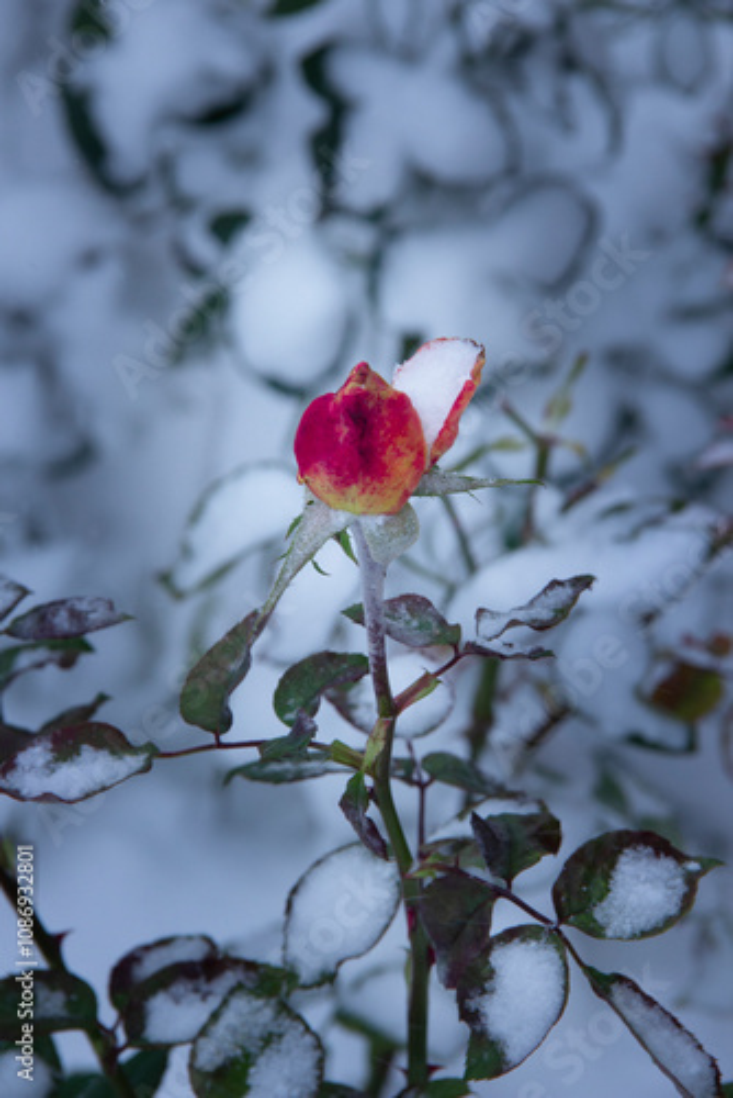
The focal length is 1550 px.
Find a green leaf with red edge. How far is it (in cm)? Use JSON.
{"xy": [187, 995], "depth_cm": 35.9}
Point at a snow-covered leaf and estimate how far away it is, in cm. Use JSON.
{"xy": [253, 624], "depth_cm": 32.9}
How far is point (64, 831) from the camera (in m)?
0.517
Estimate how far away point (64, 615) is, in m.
0.349
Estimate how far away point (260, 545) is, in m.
0.482
